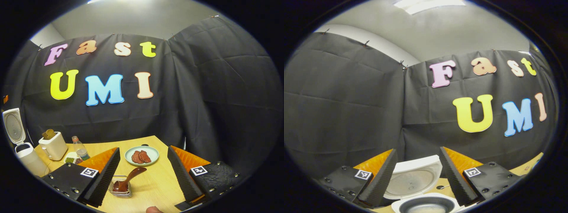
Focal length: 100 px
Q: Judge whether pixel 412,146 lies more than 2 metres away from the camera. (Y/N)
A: N
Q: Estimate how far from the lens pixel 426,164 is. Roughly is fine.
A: 0.25 metres
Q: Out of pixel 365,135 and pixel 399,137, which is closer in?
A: pixel 365,135
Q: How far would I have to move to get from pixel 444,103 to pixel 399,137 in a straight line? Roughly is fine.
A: 0.61 metres
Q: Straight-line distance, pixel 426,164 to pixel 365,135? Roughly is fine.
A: 0.60 metres
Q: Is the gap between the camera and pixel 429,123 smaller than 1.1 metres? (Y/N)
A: Y
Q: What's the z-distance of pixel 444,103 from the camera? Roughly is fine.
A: 0.89 metres
